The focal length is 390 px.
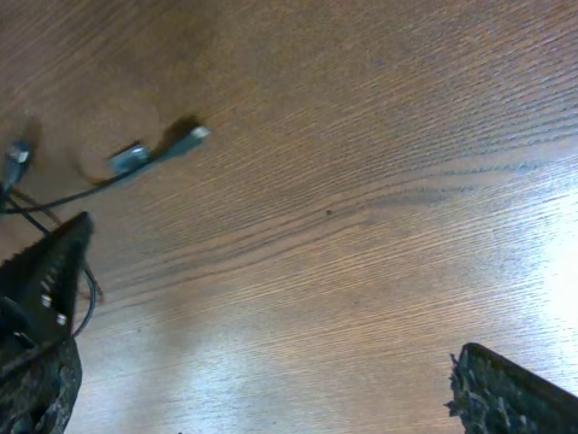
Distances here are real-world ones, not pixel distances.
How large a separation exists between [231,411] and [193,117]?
0.266 meters

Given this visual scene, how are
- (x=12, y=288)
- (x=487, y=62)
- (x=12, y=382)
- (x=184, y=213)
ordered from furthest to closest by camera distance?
(x=184, y=213)
(x=487, y=62)
(x=12, y=288)
(x=12, y=382)

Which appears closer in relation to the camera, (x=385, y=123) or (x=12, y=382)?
(x=12, y=382)

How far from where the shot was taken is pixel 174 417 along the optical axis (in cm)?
37.8

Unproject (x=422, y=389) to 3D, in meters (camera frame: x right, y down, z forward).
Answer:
(0.100, 0.131, 0.300)

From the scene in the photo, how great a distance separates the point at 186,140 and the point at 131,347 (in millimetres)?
209

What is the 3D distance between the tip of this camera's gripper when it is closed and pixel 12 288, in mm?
146

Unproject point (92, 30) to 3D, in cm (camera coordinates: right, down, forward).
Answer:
(-12.5, -11.8, 24.1)

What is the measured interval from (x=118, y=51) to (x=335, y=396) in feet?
0.990

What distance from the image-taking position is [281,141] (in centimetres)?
24.4

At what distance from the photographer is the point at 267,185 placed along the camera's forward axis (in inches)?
10.16

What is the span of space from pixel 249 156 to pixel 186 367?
20.8cm

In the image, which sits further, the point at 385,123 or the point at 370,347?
the point at 370,347

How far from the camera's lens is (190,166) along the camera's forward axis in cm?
26.5

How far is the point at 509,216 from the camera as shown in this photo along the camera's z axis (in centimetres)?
23.5

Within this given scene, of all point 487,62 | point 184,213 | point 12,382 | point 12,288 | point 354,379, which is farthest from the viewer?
point 354,379

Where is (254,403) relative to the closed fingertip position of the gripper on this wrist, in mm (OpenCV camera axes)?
(-26, 131, 251)

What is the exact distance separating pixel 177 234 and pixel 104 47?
13.5 centimetres

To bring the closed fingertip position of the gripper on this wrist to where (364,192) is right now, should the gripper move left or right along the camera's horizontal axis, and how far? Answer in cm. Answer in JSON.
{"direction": "right", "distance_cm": 5.1}

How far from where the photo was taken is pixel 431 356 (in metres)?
0.286

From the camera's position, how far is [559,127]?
211 millimetres

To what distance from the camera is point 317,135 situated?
23.9cm

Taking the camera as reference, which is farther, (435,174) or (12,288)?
(435,174)

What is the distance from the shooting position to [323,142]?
0.240 metres

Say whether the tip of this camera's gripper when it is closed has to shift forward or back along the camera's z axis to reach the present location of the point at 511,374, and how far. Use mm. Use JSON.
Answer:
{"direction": "back", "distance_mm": 18}

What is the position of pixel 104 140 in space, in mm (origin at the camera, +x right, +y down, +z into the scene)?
(-131, -54, 270)

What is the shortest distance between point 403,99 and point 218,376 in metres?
0.271
